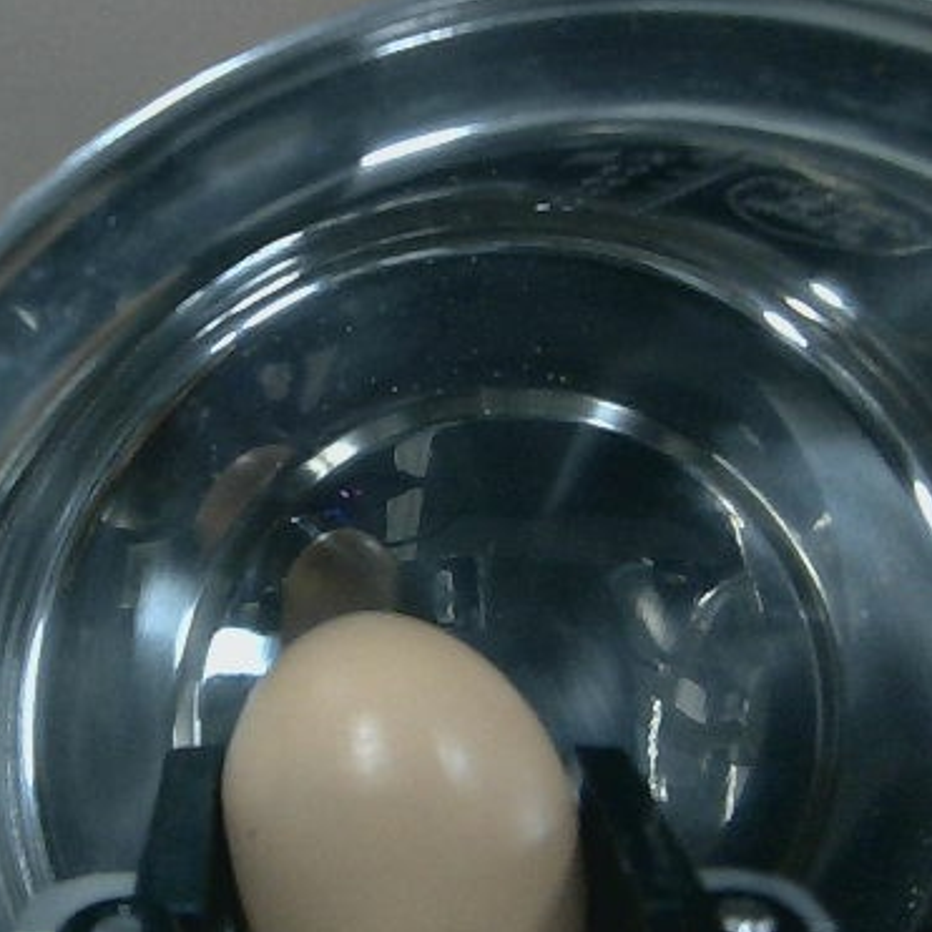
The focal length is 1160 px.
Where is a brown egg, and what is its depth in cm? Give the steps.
Position in the image: (400, 797)
Opposite edges: (224, 806), (574, 806)
Apparent size = 574 - 224 = 350 px
True size ≈ 4.2 cm
Depth = focal length · true size / apparent size = 1160 · 4.2 / 350 = 13.9 cm
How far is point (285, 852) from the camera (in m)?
0.136
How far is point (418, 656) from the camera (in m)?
0.147
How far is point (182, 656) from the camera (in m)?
0.227
